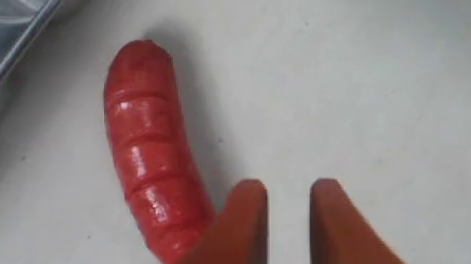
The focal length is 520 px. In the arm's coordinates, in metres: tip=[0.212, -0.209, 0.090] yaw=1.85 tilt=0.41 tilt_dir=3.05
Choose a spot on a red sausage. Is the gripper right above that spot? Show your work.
Red sausage: at (148, 138)
Spot straight below the gripper: (250, 164)
Error right in the image ≈ -0.039 m
Error up in the image ≈ 0.013 m
Image right, in the arm's axes = (cos(yaw), sin(yaw)) = (cos(1.85), sin(1.85)) = (-0.276, 0.961)
Image up, in the arm's axes = (-sin(yaw), cos(yaw)) = (-0.961, -0.276)
Move = error right · image right + error up · image up = -0.039 · (-0.276, 0.961) + 0.013 · (-0.961, -0.276) = (-0.002, -0.041) m
Goal = tip + move = (0.212, -0.209) + (-0.002, -0.041) = (0.210, -0.250) m
Distance to move = √((-0.002)² + (-0.041)²) = 0.041 m
Lined up (within 0.02 m)? 0.041 ≥ 0.02, so no
